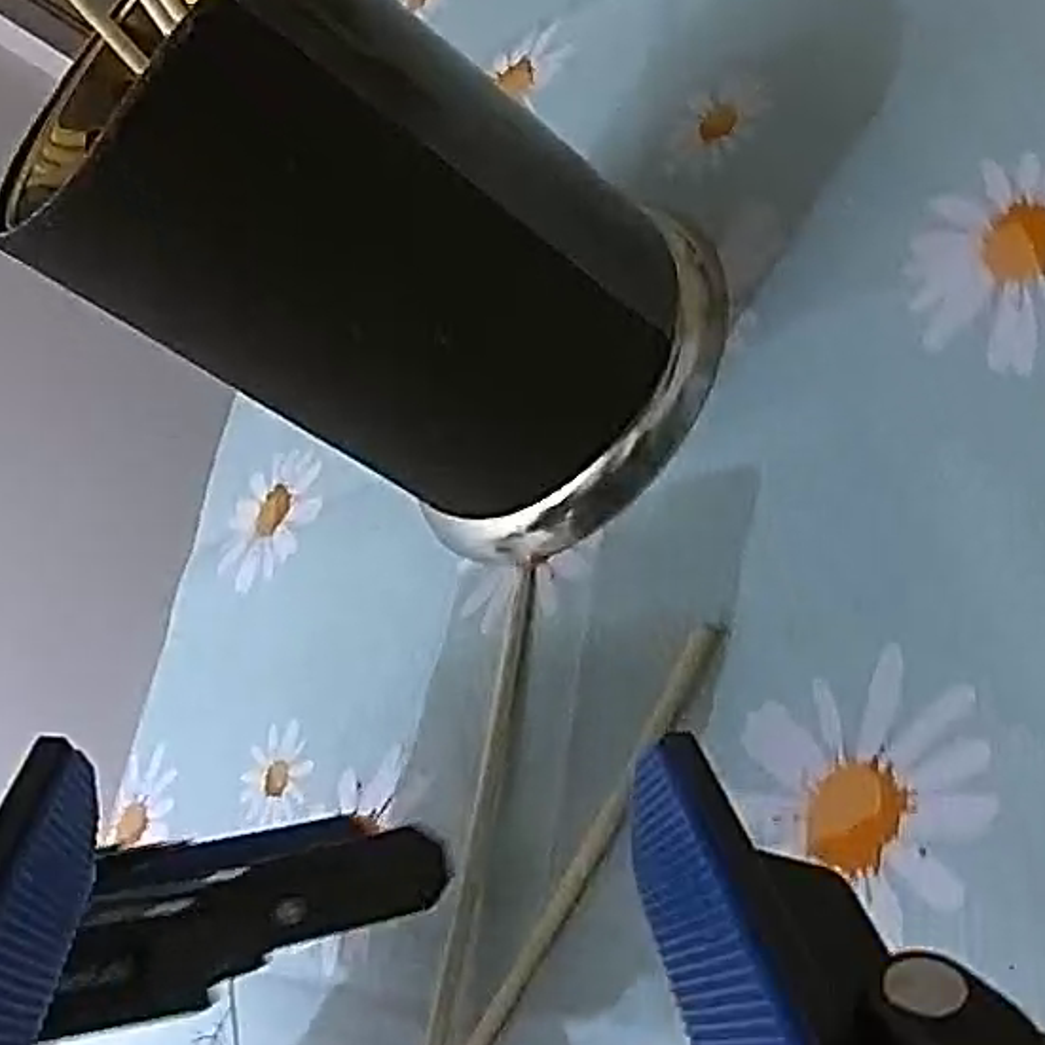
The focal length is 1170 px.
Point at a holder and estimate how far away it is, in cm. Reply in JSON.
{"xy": [365, 260], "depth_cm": 25.7}
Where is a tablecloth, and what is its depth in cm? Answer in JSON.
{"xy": [1028, 545], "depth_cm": 20.2}
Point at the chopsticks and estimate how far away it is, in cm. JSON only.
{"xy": [558, 915], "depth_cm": 25.1}
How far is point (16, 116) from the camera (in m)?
1.704
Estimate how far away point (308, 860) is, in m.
0.227
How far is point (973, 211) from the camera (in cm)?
24.5
